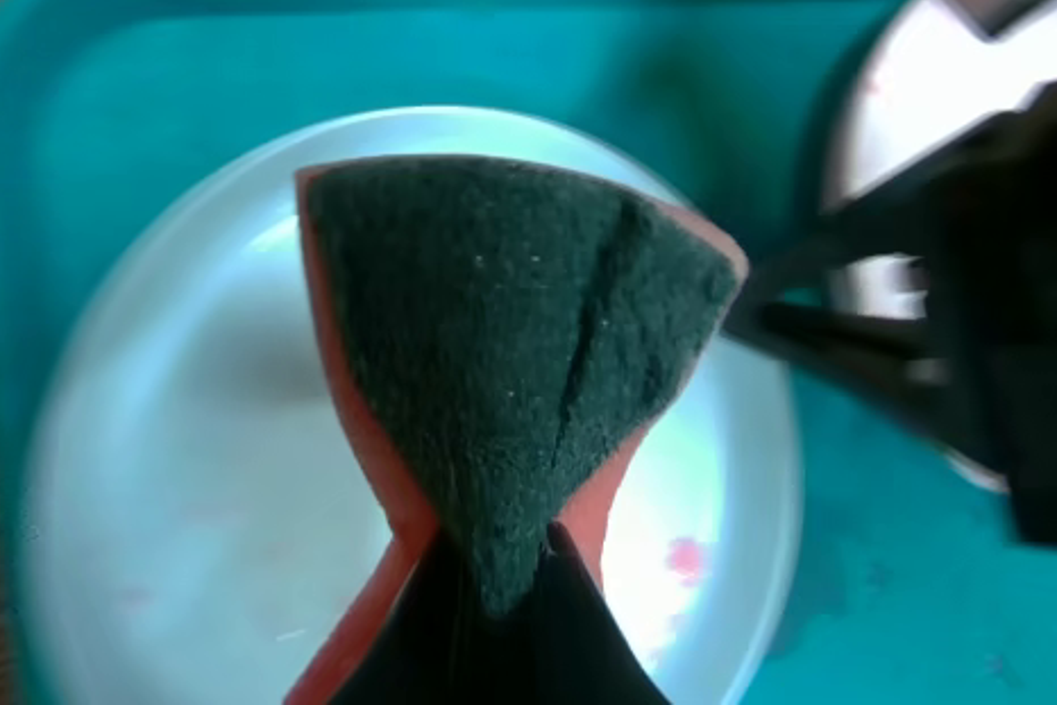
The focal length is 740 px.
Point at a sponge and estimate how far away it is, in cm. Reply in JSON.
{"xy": [522, 289], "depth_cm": 8.5}
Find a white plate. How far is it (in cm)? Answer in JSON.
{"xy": [209, 520], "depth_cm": 17.9}
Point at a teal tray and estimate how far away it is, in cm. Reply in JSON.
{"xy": [173, 46], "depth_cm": 18.3}
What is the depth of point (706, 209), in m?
0.226
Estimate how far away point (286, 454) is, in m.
0.185
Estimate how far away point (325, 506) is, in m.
0.187
